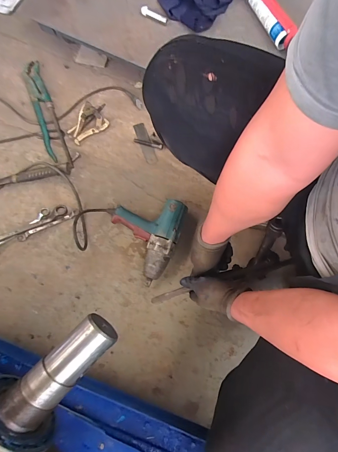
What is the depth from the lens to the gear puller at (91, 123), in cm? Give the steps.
Edges: (67, 133), (102, 113)
Physical span across the view ≈ 12.8 cm
Apparent span = √((102 − 67)² + (133 − 113)²) = 40 px
Focal length ≈ 270 px
Depth = focal length × physical span / apparent span = 270 × 12.8 / 40 = 86.4 cm
